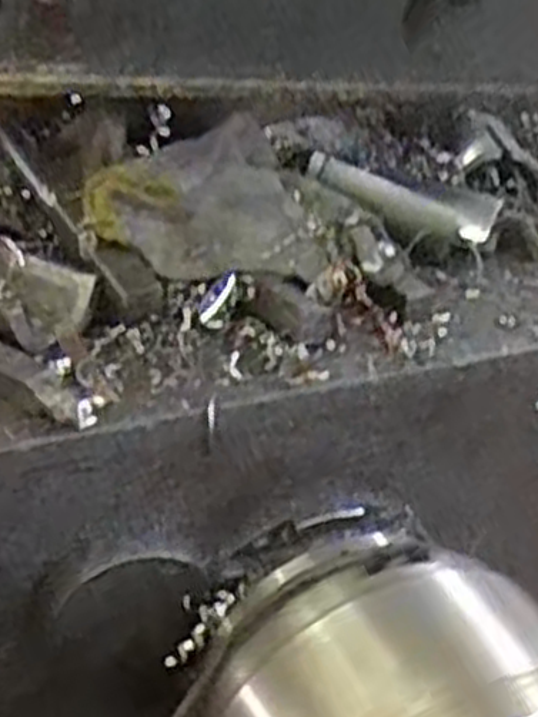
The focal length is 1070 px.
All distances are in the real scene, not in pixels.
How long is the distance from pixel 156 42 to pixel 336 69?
0.335 feet

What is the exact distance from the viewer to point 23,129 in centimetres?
71.1

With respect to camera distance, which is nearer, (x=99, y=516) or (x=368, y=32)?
(x=99, y=516)

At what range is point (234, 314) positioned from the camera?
583 mm

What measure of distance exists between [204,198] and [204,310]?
69mm

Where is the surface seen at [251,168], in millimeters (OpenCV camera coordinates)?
(-11, -110, 659)

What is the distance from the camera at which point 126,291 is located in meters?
0.565

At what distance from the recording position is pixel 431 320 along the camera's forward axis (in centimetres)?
60.2

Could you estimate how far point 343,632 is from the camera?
49.2cm

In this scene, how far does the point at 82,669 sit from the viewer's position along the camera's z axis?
56.4 cm

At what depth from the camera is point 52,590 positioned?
0.527 meters

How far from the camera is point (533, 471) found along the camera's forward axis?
65.0 cm

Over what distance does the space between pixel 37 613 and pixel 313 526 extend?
15.5 centimetres

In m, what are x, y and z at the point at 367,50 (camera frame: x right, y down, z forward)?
(0.054, -0.168, 0.631)

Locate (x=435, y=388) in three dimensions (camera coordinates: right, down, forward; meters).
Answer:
(0.089, 0.017, 0.583)

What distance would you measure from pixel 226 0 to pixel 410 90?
4.69 inches

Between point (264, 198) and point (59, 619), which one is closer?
point (59, 619)

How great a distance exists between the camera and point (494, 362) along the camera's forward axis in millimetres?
594

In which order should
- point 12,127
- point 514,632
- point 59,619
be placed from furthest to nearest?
point 12,127, point 59,619, point 514,632

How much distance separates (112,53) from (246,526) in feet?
0.904

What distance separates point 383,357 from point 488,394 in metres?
0.071

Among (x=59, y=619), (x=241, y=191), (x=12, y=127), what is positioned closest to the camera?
(x=59, y=619)

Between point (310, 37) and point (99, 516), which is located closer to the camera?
point (99, 516)
